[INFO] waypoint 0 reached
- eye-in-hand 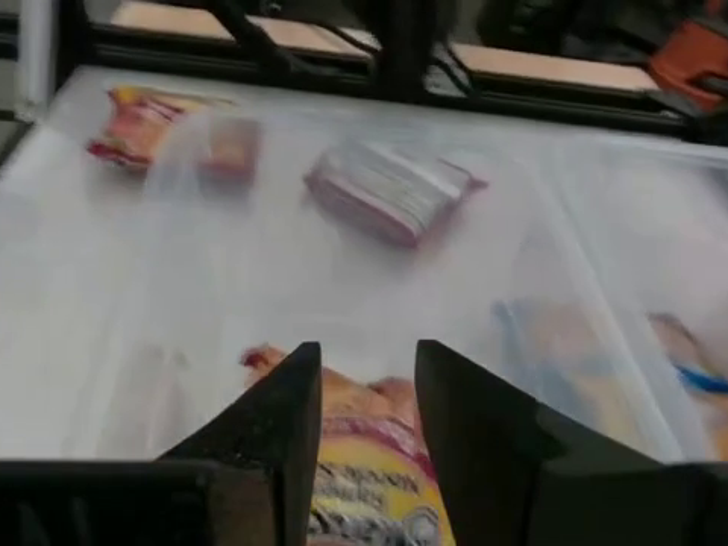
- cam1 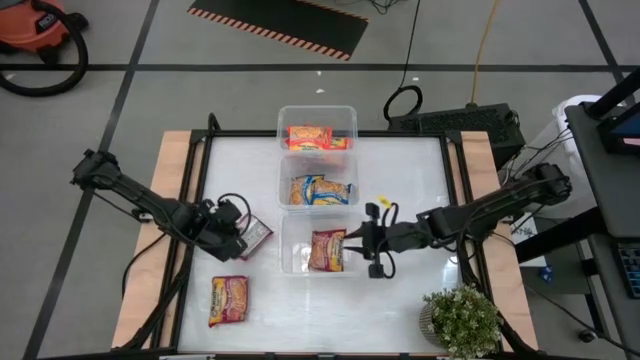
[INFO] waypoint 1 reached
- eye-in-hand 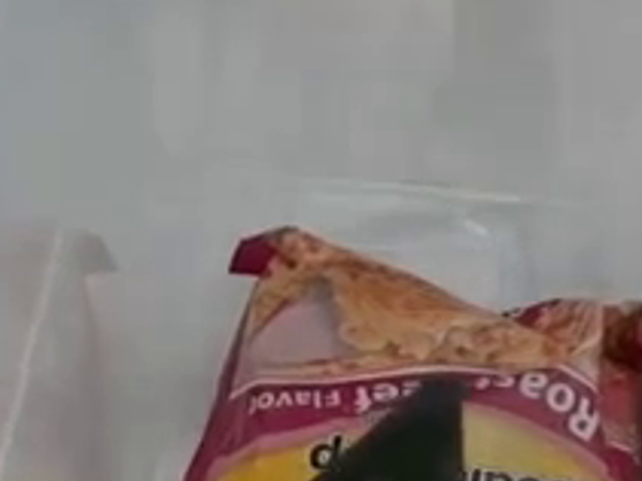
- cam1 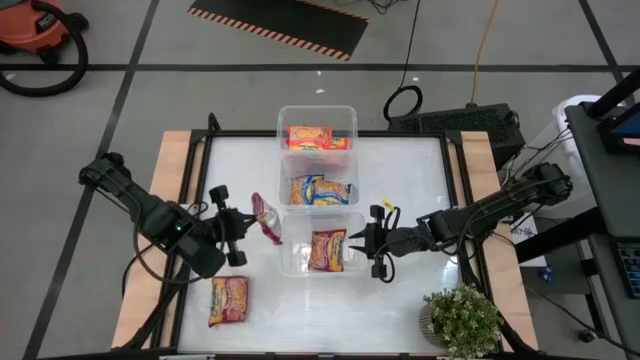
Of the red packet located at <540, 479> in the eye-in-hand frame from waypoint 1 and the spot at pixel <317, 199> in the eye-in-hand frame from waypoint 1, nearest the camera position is the red packet located at <540, 479> in the eye-in-hand frame from waypoint 1.
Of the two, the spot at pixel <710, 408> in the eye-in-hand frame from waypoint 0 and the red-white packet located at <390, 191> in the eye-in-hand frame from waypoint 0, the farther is the red-white packet located at <390, 191> in the eye-in-hand frame from waypoint 0.
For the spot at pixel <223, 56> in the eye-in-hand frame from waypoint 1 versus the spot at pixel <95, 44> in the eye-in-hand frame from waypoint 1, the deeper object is the spot at pixel <223, 56> in the eye-in-hand frame from waypoint 1.
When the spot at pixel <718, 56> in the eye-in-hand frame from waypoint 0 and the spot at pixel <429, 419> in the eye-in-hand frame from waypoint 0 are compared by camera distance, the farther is the spot at pixel <718, 56> in the eye-in-hand frame from waypoint 0.
